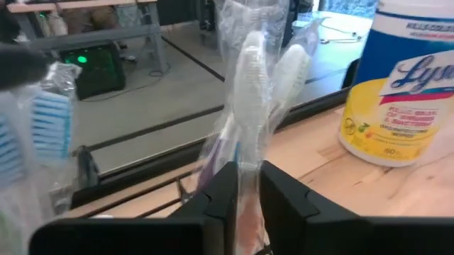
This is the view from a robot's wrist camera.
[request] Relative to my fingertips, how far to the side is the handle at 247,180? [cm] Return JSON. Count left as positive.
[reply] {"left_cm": 0.2}
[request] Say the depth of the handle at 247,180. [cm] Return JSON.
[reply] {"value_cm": 9.8}
